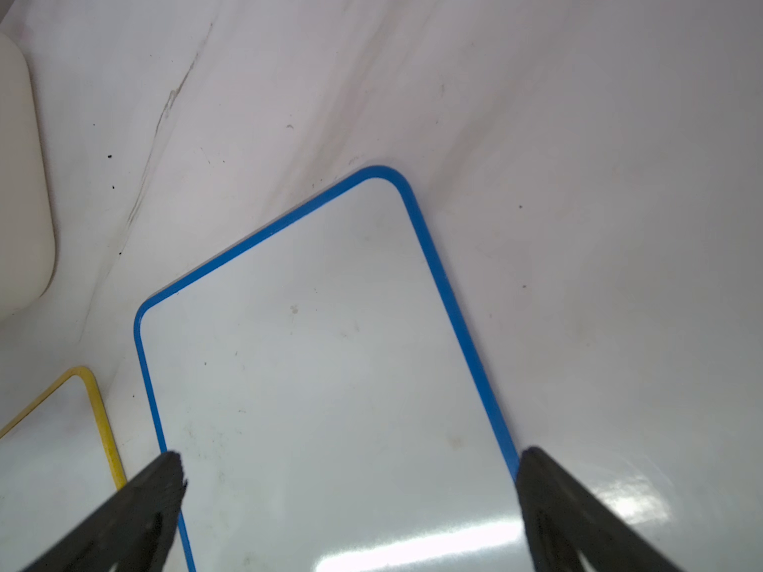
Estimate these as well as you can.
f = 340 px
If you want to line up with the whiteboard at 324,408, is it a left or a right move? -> Left
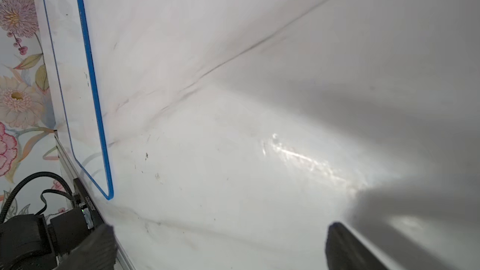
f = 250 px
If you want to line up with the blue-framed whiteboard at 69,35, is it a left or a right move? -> Left
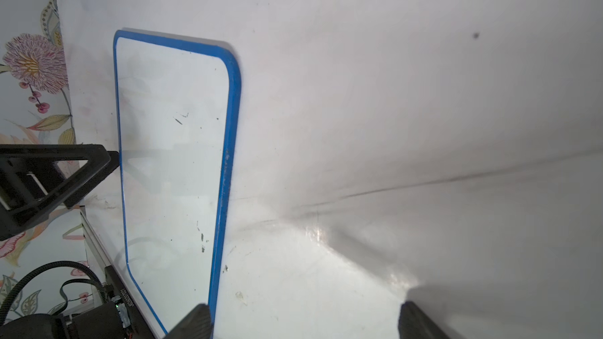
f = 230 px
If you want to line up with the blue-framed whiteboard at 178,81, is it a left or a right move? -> Left
